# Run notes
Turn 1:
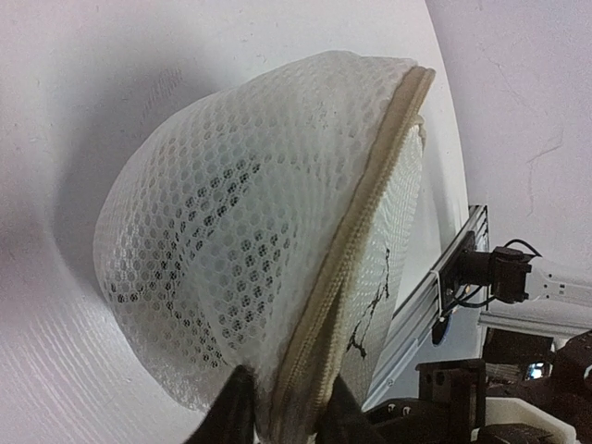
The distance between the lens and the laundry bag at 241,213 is 9.4 cm.
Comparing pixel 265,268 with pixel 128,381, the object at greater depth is pixel 128,381.
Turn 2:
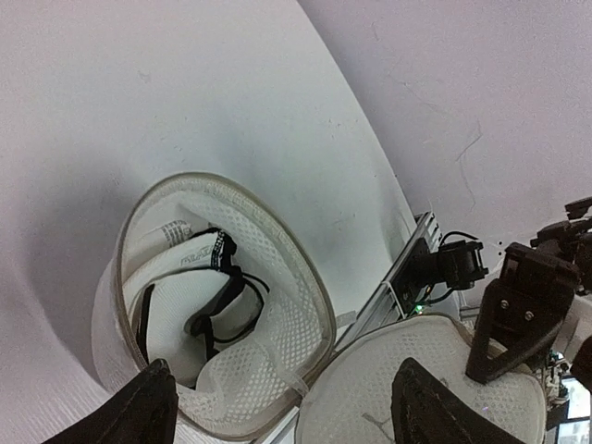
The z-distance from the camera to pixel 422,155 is 67.6 cm.
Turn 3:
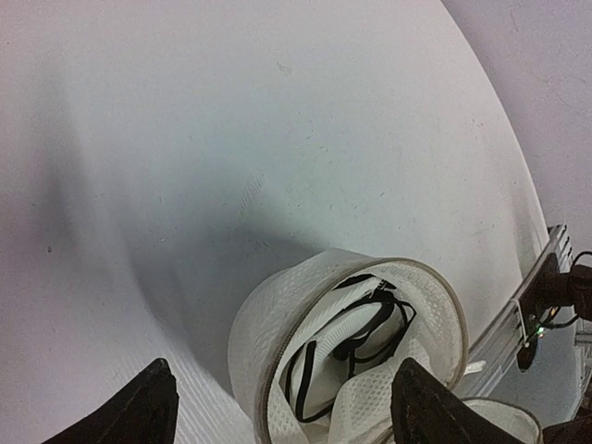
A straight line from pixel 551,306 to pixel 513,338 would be 12.3 cm long.
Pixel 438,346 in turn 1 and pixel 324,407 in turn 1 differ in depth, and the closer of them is pixel 324,407 in turn 1.
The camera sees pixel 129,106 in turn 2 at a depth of 30.5 cm.
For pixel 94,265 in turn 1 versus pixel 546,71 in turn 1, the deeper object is pixel 546,71 in turn 1.
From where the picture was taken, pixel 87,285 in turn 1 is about 16.0 cm away.
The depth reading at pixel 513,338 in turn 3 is 39.8 cm.
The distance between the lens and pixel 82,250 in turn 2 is 24.1 cm.
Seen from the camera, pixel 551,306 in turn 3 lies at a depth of 42.3 cm.
